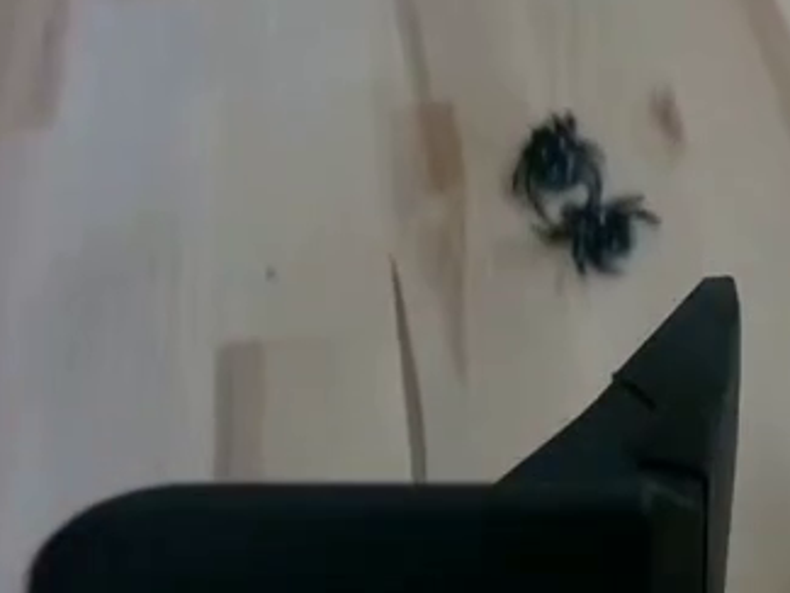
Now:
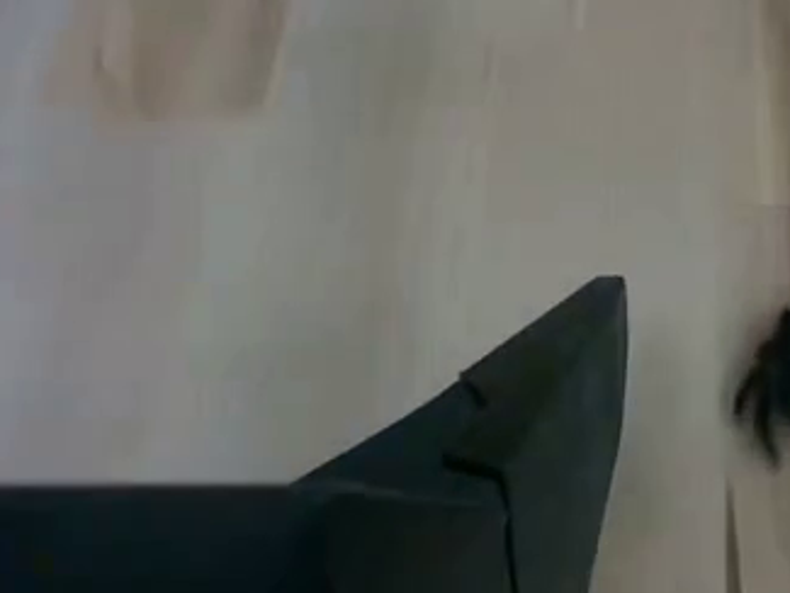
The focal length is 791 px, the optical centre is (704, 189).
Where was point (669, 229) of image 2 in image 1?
[341, 133]
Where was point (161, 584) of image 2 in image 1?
on the gripper
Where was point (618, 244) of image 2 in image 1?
[309, 147]
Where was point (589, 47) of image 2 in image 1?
[279, 43]
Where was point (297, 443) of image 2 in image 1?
[108, 296]
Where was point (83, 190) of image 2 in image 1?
out of view
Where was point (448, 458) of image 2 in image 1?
on the gripper
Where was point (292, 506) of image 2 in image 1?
on the gripper
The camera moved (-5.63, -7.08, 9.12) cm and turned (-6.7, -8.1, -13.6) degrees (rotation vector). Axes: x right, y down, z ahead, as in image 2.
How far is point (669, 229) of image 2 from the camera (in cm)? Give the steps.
In image 1: (341, 133)
Lens distortion: small
Corrected for the turn = (341, 133) rotated by (6.7, 8.1, 13.6) degrees = (495, -24)
Disparity in y = -24 − 229 = -253 px
Pixels from centre = -24 − 189 = -213 px
Depth = (focal length × move down − pixels from centre × move ahead) ÷ disparity = (791 × (-7.08) − (-213) × 9.12) ÷ (-253) = (-5600.28 − (-1942.56)) ÷ (-253) = -3657.72 ÷ (-253) = 14.5 cm
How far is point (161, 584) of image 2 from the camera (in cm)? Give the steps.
In image 1: it moves with the camera, so can't triangulate
Depth ≈ 3.4 cm
